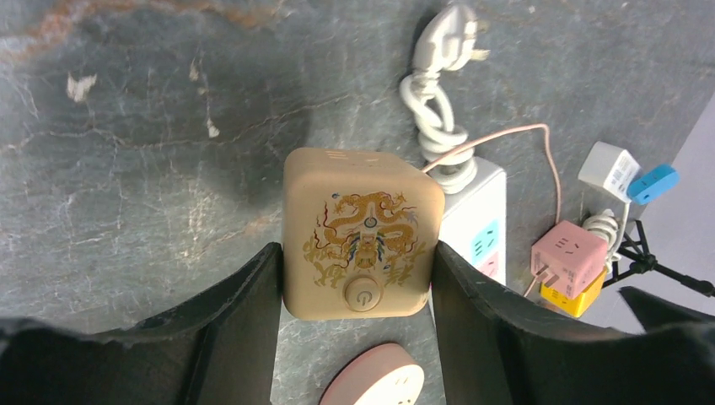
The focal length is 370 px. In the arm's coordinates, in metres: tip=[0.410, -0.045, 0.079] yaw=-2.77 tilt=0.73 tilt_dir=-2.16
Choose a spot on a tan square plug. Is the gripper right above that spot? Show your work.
Tan square plug: at (363, 204)
Going straight down, the gripper lands at: (358, 249)
Error right in the image: about -0.008 m
Error up in the image: about 0.030 m
Image right, in the arm's axes = (cos(yaw), sin(yaw)) = (cos(-2.77), sin(-2.77)) = (-0.932, -0.363)
Image up, in the arm's axes = (-sin(yaw), cos(yaw)) = (0.363, -0.932)
Move = error right * image right + error up * image up = -0.008 * (-0.932, -0.363) + 0.030 * (0.363, -0.932) = (0.018, -0.025) m
Goal = tip + move = (0.410, -0.045) + (0.018, -0.025) = (0.428, -0.070) m
Length of the move = sqrt(0.018^2 + (-0.025)^2) = 0.031 m
Lined up (within 0.02 m)? 0.031 >= 0.02, so no
